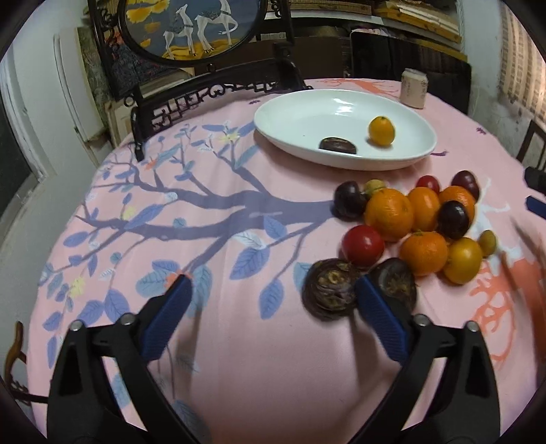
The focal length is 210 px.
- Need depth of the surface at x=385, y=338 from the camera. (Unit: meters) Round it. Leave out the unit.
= 0.07
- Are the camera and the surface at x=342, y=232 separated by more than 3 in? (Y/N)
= Y
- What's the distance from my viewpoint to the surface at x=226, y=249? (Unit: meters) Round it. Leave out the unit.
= 0.17
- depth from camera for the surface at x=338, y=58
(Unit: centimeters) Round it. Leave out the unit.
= 87
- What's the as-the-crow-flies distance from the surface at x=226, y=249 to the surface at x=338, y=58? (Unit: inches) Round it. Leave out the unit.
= 47
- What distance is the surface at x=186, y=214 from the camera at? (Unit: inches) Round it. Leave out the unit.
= 8
